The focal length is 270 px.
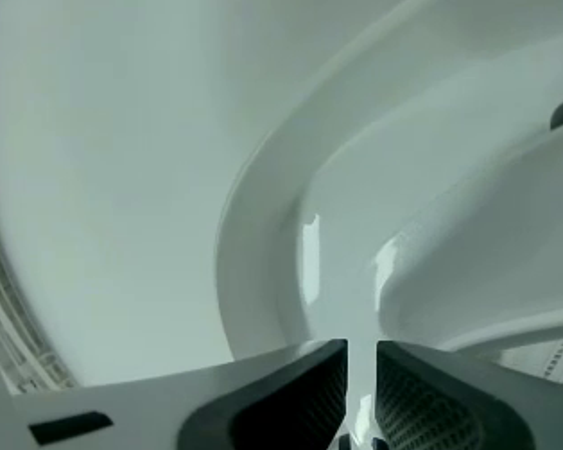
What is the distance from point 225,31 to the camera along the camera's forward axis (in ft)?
0.447

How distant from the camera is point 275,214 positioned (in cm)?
15.5

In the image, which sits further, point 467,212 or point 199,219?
point 199,219

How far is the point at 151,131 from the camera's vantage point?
0.187 meters

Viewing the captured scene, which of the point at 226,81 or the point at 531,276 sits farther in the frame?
the point at 226,81

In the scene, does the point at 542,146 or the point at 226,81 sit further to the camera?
the point at 226,81

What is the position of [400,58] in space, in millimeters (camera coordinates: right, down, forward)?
(42, -64, 85)

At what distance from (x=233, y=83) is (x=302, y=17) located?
0.051 m

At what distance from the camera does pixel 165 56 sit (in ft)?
0.530

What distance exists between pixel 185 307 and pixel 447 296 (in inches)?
8.26

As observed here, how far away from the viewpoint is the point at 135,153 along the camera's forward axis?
202mm

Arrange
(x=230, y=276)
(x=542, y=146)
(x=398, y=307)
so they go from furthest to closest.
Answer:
(x=230, y=276), (x=398, y=307), (x=542, y=146)

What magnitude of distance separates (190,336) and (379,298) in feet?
0.629

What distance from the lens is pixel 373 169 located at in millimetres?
116

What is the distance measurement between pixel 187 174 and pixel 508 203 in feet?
0.614

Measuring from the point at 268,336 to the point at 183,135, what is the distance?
0.479ft

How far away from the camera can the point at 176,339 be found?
0.271 metres

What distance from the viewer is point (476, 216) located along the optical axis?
0.102 m

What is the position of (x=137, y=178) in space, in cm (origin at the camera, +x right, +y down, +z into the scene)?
(-11.3, -3.5, 21.1)

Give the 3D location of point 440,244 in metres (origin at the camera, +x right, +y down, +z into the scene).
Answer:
(0.075, 0.010, 0.115)

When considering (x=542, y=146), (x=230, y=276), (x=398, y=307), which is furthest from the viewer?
(x=230, y=276)

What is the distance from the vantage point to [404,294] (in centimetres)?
13.1
